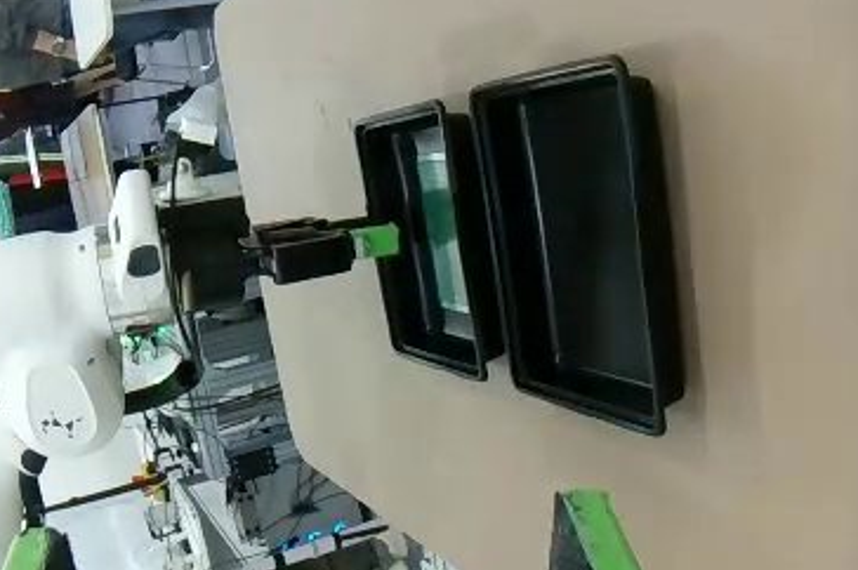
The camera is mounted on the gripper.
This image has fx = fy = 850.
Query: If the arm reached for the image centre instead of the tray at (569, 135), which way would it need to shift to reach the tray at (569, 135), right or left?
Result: right
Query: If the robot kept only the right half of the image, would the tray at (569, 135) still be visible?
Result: yes
